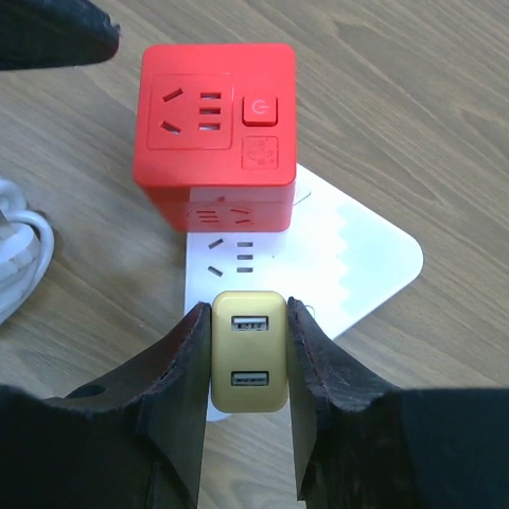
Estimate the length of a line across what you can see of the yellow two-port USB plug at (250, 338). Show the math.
Real span ≈ 3.9 cm
Opposite edges: (250, 292), (250, 411)
Span in pixels = 411 - 292 = 119 px
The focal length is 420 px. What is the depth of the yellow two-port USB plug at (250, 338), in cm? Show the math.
Distance from the camera = focal length · real span / span in pixels = 420 · 3.9 / 119 = 13.8 cm
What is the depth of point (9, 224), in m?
0.191
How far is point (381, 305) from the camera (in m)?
0.246
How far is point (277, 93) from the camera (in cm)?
15.5
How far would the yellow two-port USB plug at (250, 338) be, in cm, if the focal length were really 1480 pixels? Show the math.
Distance from the camera = focal length · real span / span in pixels = 1480 · 3.9 / 119 = 48.5 cm
